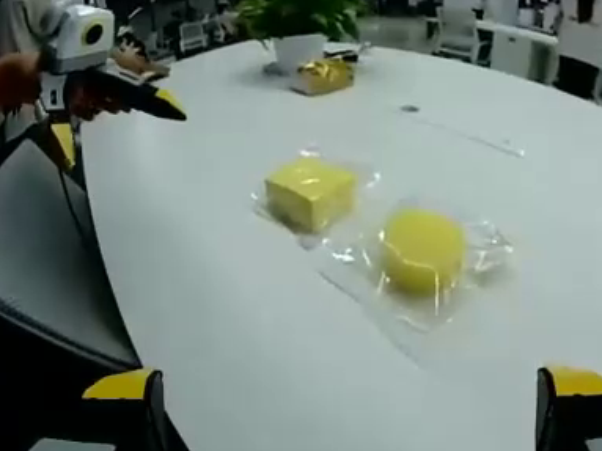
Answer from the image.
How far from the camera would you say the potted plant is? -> Approximately 728 mm
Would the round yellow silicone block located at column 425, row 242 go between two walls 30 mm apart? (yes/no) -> No
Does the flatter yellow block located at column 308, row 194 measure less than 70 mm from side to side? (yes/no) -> No
